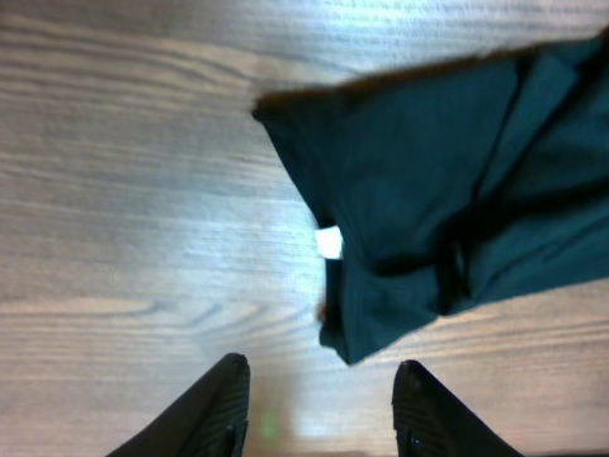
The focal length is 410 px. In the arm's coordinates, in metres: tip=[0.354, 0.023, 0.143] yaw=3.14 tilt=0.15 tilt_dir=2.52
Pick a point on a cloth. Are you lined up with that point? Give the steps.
Cloth: at (514, 177)
Where the gripper would land: (289, 148)
Gap right in the picture ≈ 0.136 m
Gap up in the picture ≈ -0.023 m
Picture right, in the arm's axes = (cos(yaw), sin(yaw)) = (cos(3.14), sin(3.14)) = (-1.000, 0.002)
Picture up, in the arm's axes = (-sin(yaw), cos(yaw)) = (-0.002, -1.000)
Move = gap right × picture right + gap up × picture up = 0.136 × (-1.000, 0.002) + (-0.023) × (-0.002, -1.000) = (-0.136, 0.023) m
Goal = tip + move = (0.354, 0.023) + (-0.136, 0.023) = (0.218, 0.046) m
Length of the move = √((-0.136)² + 0.023²) = 0.138 m
Lined up (within 0.02 m)? 0.138 ≥ 0.02, so no
